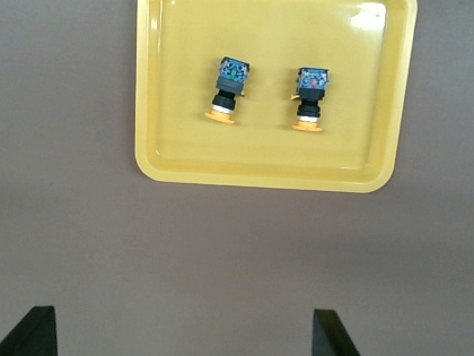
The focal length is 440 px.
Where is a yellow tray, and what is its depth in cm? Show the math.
Position in the image: (280, 22)
Endpoints: (137, 70), (405, 86)
Size in the image = √((405 − 137)² + (86 − 70)²) = 268 px
Physical size ≈ 33.2 cm
Distance from the camera = focal length × physical size ÷ size in the image = 440 × 33.2 ÷ 268 = 54.5 cm
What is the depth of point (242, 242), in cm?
61.1
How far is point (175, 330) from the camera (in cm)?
64.3
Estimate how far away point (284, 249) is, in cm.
61.2
